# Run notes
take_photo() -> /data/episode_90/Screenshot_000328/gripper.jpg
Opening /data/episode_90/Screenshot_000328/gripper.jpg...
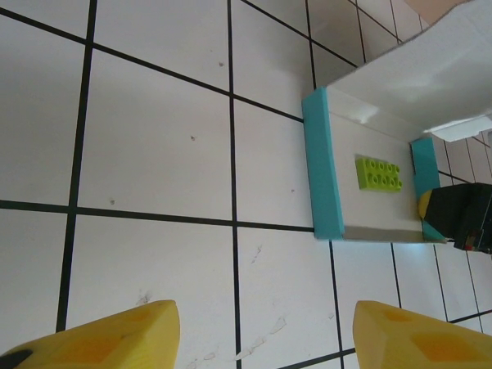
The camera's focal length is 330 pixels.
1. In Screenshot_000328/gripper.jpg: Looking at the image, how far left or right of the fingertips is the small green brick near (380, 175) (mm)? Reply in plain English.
Seen from the wrist camera, the small green brick near (380, 175) is offset from the fingertips by 124 mm to the right.
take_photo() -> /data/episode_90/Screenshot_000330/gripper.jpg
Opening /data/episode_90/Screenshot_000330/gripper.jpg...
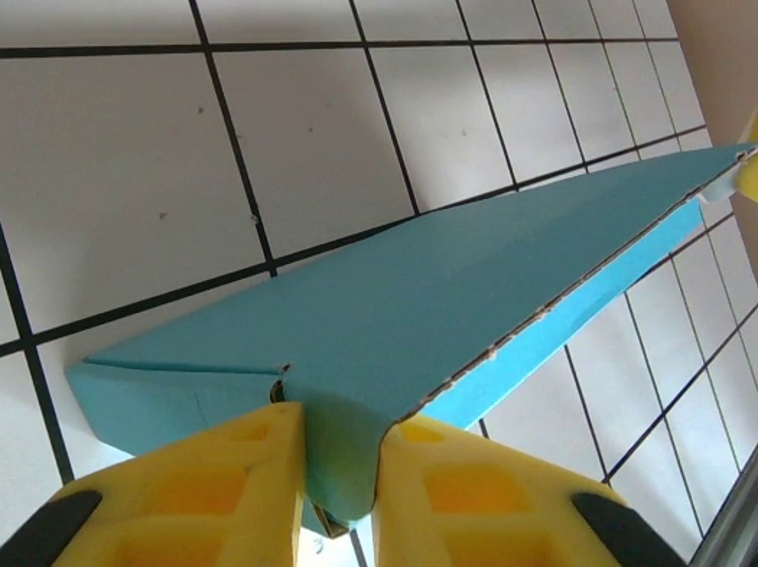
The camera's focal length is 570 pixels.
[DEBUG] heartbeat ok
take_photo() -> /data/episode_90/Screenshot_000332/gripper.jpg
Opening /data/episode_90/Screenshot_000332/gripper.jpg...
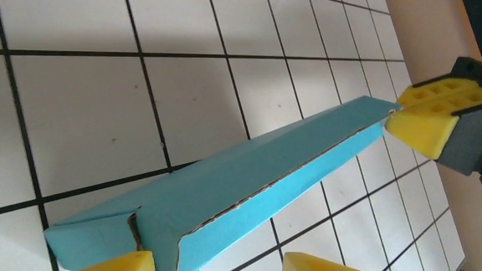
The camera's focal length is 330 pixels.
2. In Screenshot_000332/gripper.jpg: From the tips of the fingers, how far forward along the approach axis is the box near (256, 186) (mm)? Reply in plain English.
For the fingertips to be even with the box near (256, 186), the arm must advance 41 mm.
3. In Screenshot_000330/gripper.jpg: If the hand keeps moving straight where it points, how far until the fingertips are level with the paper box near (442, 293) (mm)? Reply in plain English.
The approach depth from the fingertips to the paper box near (442, 293) is about 46 mm.
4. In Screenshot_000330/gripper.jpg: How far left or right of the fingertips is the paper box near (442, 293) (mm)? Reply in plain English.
The left/right displacement of the paper box near (442, 293) relative to the tool tip is 26 mm to the right.
